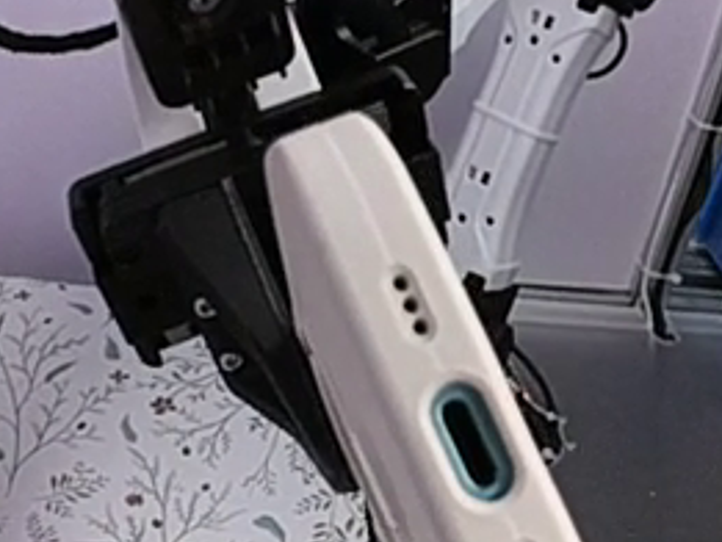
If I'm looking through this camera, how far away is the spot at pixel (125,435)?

From the viewpoint of this photo, the spot at pixel (125,435) is 0.647 m away.

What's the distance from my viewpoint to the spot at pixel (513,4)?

The distance between the lens and the spot at pixel (513,4) is 0.546 m.

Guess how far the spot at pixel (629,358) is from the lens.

The distance between the lens and the spot at pixel (629,358) is 0.816 m.

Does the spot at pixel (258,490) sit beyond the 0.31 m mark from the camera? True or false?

True.

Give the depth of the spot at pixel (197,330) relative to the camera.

The depth at the spot at pixel (197,330) is 0.277 m.

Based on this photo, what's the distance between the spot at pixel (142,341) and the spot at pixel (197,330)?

The straight-line distance between the spot at pixel (142,341) and the spot at pixel (197,330) is 0.017 m.

